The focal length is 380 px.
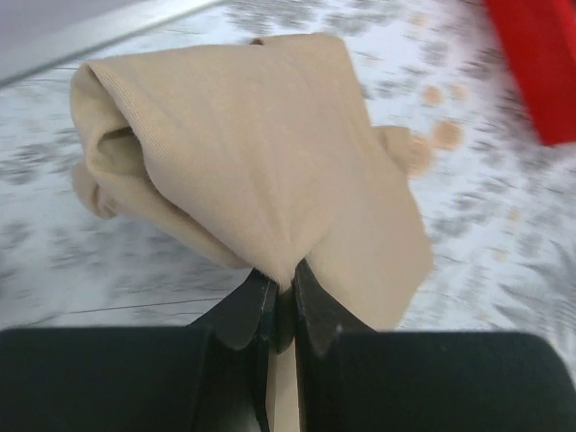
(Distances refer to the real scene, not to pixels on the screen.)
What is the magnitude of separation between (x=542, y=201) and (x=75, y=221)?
415mm

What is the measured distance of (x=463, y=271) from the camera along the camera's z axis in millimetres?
346

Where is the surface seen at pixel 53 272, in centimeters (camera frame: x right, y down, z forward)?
(-17.3, 4.2, 27.7)

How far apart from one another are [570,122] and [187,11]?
0.34 meters

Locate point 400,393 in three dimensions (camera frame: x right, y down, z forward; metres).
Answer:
(0.009, 0.014, 0.030)

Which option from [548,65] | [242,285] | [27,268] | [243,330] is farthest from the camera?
[548,65]

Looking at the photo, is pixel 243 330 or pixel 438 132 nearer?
pixel 243 330

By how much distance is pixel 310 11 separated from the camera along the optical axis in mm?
321

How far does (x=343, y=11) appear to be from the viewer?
0.33 m

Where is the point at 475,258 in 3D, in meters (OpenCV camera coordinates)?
(0.174, 0.039, 0.349)

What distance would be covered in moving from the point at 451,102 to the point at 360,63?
93 millimetres

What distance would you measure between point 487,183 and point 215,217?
1.045ft

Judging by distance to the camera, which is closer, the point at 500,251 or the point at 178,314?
the point at 178,314

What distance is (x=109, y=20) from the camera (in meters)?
0.28

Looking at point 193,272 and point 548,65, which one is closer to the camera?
point 193,272

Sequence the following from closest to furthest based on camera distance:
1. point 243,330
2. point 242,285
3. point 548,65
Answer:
point 243,330, point 242,285, point 548,65

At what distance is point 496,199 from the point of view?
355mm

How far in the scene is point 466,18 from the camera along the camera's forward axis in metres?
0.35

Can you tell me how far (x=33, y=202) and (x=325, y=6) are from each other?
282 mm

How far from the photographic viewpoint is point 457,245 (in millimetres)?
345

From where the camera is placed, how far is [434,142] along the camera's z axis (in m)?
0.34

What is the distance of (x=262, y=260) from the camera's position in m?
0.12

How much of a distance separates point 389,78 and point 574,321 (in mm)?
299
